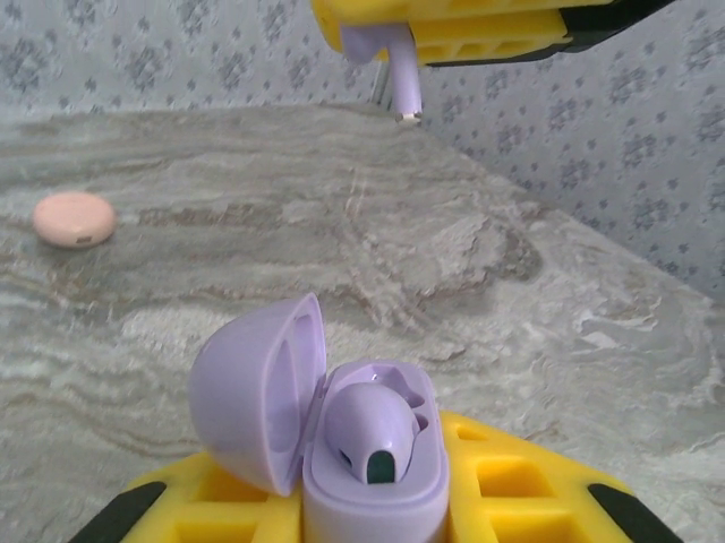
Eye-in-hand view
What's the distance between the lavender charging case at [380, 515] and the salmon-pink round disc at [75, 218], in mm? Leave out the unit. 318
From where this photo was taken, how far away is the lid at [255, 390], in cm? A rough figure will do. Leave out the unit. 5
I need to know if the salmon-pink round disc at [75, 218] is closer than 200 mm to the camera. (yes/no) No.
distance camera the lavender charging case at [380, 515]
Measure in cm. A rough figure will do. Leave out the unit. 5
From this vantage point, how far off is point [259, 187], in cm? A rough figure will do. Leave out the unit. 43
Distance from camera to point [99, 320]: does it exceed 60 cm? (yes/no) No.
